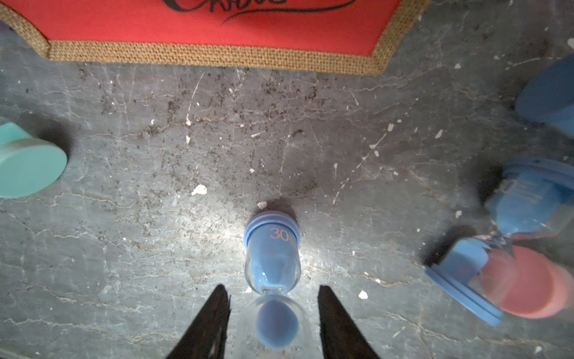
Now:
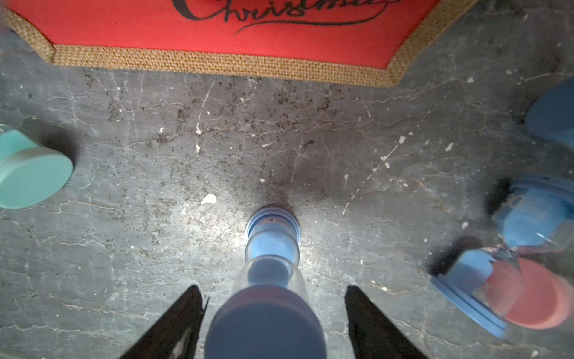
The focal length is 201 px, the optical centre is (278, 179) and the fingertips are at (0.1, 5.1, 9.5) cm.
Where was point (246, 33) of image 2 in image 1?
[232, 23]
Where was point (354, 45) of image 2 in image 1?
[337, 32]
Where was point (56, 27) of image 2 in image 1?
[50, 23]
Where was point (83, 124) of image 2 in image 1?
[77, 118]
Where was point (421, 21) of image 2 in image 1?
[400, 2]
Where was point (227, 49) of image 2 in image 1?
[214, 40]
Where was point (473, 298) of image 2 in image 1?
[469, 288]
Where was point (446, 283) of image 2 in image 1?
[440, 273]
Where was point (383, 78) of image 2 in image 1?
[369, 65]
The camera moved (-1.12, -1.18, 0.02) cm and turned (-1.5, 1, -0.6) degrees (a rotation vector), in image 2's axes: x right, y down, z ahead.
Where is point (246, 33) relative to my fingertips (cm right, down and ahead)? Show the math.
Match in image 1: (232, 23)
Lens distortion: small
With the camera's turn undone = (232, 23) rotated by (1.5, -1, 0.6) degrees = (229, 13)
Parallax in y = 13 - 33 = -20 px
Pixels from centre = 13 - 179 = -166 px
Depth = (focal length * move down - pixels from centre * move ahead) / parallax = (201 * (-1.18) - (-166) * 0.02) / (-20) = (-237.18 - (-3.32)) / (-20) = -233.86 / (-20) = 11.7 cm
Right of the camera: about -1.8 cm
Down from the camera: about -7.9 cm
From the fingertips = (right, down, depth) - fingertips = (-1.8, -7.9, 11.7) - (0.1, 5.1, 9.5) = (-1.9, -13.0, 2.2) cm
Is that point where the fingertips would close? no
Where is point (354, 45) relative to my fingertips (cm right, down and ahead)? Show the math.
Match in image 1: (337, 32)
Lens distortion: small
With the camera's turn undone = (337, 32) rotated by (1.5, -1, 0.6) degrees = (336, 25)
Parallax in y = 25 - 45 = -20 px
Pixels from centre = 25 - 179 = -154 px
Depth = (focal length * move down - pixels from centre * move ahead) / parallax = (201 * (-1.18) - (-154) * 0.02) / (-20) = (-237.18 - (-3.08)) / (-20) = -234.1 / (-20) = 11.7 cm
Right of the camera: about 4.4 cm
Down from the camera: about -7.3 cm
From the fingertips = (right, down, depth) - fingertips = (4.4, -7.3, 11.7) - (0.1, 5.1, 9.5) = (4.3, -12.4, 2.2) cm
Is that point where the fingertips would close? no
